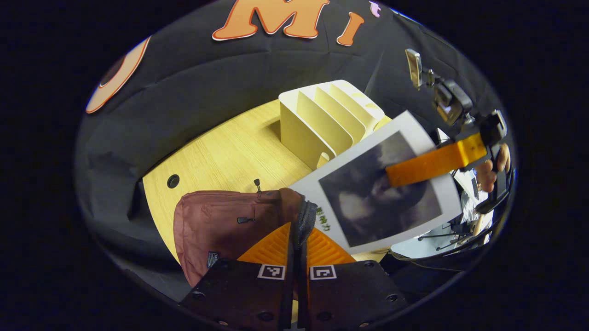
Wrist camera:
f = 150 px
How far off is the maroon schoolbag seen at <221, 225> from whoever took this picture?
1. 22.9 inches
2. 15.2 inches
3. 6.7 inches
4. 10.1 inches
4.

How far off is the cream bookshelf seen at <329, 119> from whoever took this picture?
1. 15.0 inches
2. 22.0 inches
1.

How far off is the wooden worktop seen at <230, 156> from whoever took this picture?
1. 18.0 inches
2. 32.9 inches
1.

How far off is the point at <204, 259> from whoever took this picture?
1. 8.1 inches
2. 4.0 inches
1.

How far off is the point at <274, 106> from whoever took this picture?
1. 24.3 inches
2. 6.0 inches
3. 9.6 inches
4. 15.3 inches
1.

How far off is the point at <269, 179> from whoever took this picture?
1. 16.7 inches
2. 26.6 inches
1.

